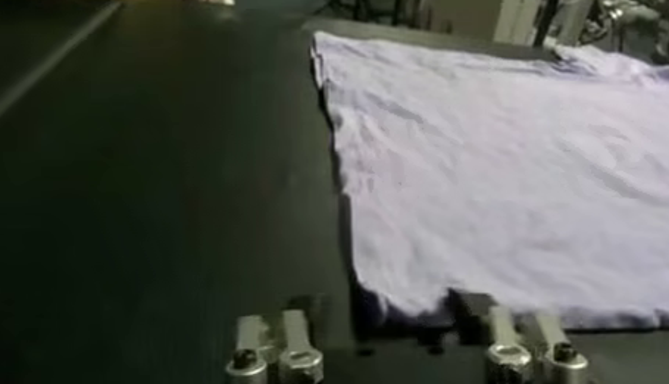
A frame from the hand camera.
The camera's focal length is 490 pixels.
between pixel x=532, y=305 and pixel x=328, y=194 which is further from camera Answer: pixel x=328, y=194
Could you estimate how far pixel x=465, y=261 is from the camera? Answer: 263 millimeters
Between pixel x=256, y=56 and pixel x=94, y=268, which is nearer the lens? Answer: pixel x=94, y=268
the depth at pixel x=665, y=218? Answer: 328 millimeters
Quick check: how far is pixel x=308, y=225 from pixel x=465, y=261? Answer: 92 millimeters
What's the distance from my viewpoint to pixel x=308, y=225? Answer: 283 millimeters
